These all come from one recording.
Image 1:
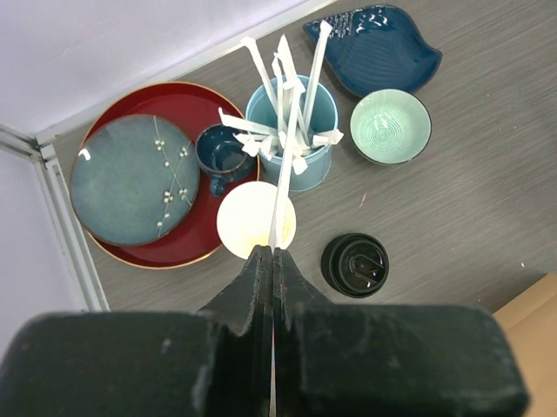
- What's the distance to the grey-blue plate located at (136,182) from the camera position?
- Approximately 0.542 m
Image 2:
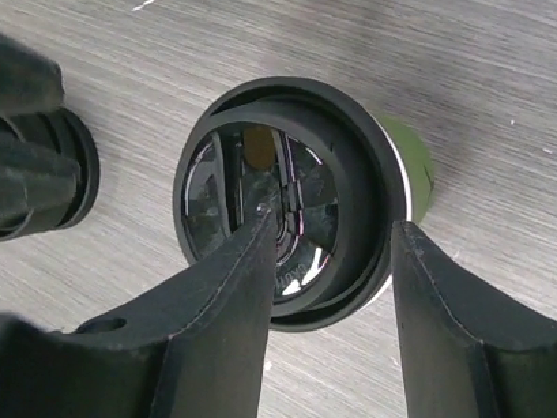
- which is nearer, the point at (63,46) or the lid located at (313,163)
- The lid located at (313,163)
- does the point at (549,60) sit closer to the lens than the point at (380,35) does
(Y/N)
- Y
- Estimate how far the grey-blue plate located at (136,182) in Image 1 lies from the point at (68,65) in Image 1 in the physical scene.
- Approximately 0.202 m
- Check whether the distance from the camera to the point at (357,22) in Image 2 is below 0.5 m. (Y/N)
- Y
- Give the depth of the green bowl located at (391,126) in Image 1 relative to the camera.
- Approximately 0.507 m
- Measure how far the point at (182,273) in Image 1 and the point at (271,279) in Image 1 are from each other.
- Approximately 0.454 m
